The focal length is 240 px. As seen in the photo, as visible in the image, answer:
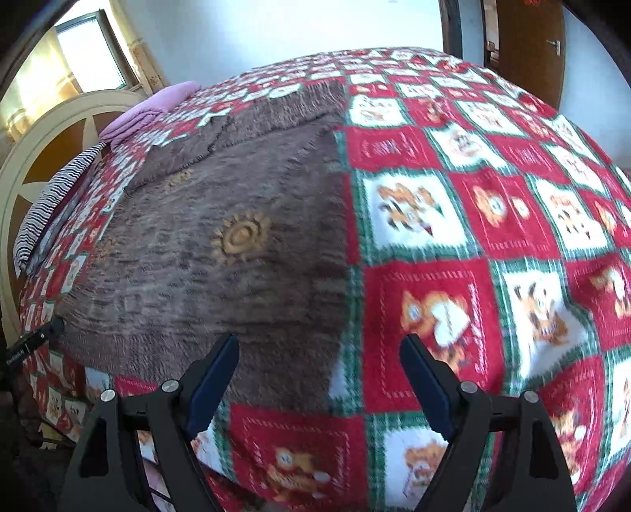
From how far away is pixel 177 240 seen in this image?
215mm

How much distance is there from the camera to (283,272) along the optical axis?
167mm

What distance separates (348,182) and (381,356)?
5.72 inches

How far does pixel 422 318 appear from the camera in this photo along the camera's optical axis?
0.446 ft

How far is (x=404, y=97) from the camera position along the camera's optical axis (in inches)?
12.59

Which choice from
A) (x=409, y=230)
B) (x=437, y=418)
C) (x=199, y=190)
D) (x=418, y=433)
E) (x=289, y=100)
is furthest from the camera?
(x=289, y=100)

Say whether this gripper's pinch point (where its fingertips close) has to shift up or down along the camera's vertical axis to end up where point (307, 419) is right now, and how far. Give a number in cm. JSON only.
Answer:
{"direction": "down", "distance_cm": 5.1}

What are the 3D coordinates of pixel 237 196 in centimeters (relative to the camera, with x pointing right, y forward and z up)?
(-8.1, 22.6, 7.4)

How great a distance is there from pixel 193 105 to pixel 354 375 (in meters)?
1.056

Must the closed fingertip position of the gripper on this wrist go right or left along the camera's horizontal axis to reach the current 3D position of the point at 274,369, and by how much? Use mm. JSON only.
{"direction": "left", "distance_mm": 28}

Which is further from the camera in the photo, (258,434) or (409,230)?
(409,230)

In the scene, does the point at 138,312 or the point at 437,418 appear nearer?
the point at 437,418

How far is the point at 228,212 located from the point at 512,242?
9.72 inches

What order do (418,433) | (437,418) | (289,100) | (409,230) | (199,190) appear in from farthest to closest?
(289,100) > (199,190) > (409,230) > (418,433) > (437,418)

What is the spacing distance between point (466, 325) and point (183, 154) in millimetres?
465

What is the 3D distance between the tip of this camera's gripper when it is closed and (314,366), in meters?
0.021

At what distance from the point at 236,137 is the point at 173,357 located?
12.69 inches

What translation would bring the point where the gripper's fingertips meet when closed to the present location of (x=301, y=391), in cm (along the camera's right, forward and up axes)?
(-1.1, 0.1, -3.5)

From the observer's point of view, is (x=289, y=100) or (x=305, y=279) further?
(x=289, y=100)

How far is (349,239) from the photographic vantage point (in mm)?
171

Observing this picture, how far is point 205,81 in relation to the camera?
1.284 m

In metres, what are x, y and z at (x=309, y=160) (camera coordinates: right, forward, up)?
(-0.009, 0.230, 0.113)

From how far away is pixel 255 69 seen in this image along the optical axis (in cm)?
97.0

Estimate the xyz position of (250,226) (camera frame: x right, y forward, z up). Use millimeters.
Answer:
(-57, 197, 37)

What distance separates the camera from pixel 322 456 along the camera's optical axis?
111mm

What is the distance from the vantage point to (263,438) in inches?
4.80
